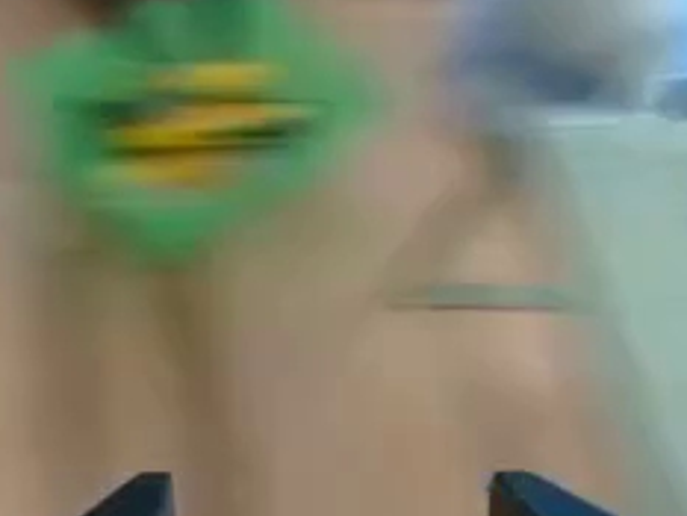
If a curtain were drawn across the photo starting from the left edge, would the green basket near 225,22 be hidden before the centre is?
yes

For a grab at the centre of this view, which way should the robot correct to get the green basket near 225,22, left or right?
left

